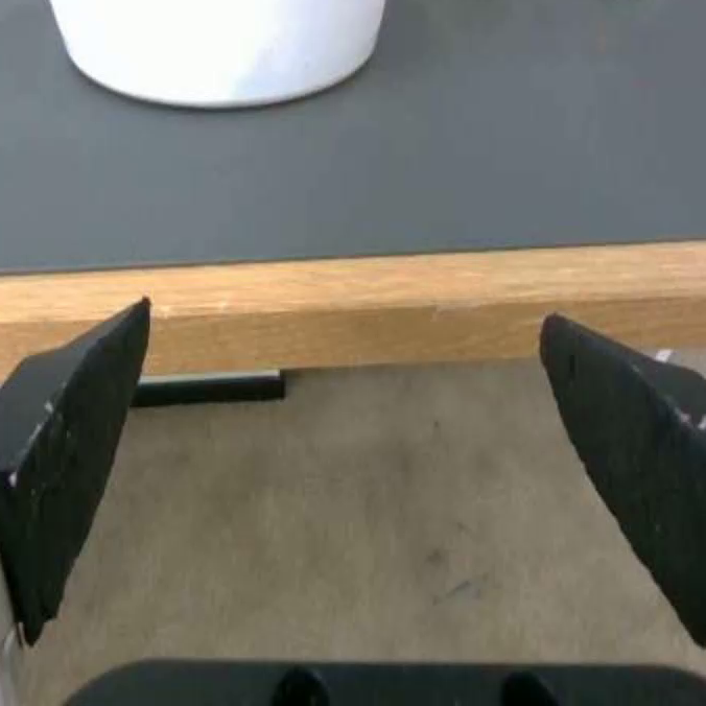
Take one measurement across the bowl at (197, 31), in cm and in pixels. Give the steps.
Actual size ≈ 16.9 cm
Edges: (60, 31), (378, 31)
Size in pixels = 378 − 60 = 318 px
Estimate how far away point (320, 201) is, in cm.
20.9
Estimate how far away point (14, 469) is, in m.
0.076
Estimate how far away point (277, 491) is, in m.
0.981
